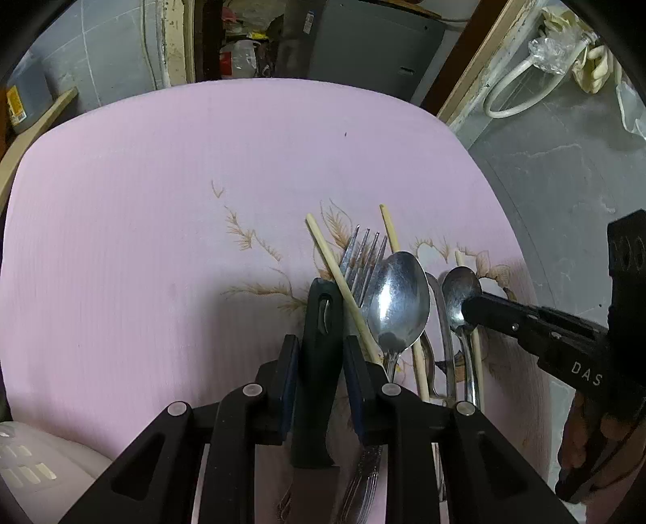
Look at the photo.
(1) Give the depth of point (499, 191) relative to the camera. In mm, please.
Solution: 565
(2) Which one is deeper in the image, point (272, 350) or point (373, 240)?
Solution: point (373, 240)
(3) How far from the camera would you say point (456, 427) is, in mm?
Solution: 57
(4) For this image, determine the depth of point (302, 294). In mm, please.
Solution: 136
